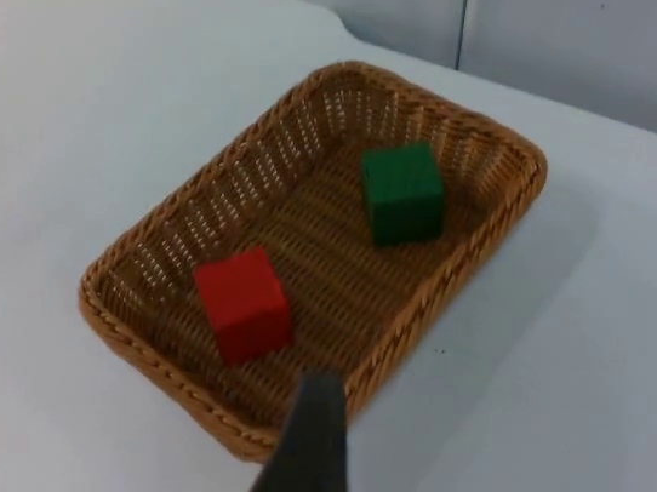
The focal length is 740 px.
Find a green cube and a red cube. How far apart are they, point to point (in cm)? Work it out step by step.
Green cube: pixel (401, 177), depth ≈ 49.9 cm
Red cube: pixel (239, 289), depth ≈ 45.7 cm
Difference across the image ≈ 12.9 cm
Depth difference = 49.9 − 45.7 = 4.2 cm
Total distance = √(difference across the image² + depth difference²) = √(12.9² + 4.2²) = 13.6 cm
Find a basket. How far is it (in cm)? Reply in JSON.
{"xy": [280, 192], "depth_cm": 56.7}
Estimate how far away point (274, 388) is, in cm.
47.1
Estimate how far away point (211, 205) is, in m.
0.527
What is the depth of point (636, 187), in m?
0.553
